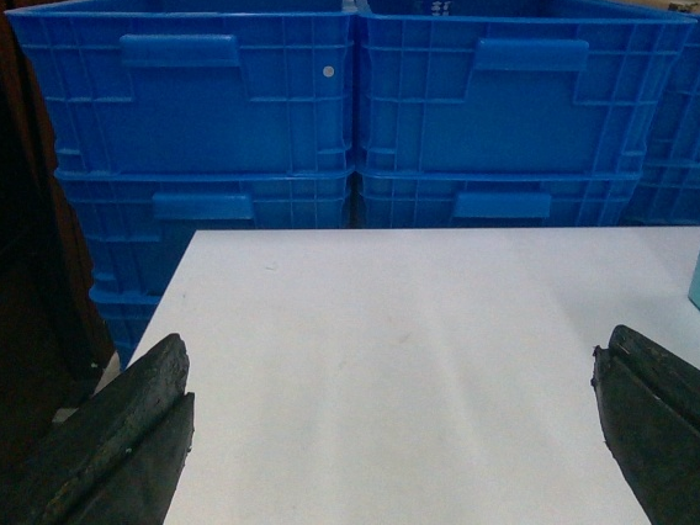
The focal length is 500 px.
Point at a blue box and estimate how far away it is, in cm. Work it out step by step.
Location: (176, 80)
Opposite edges: (38, 80), (351, 80)
Span in pixels = 351 - 38 = 313 px
True span: about 29.4 cm
Distance from the camera = focal length * true span / span in pixels = 500 * 29.4 / 313 = 47.0 cm
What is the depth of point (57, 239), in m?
1.009
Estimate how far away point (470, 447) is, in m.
0.305
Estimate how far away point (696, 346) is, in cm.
38.4
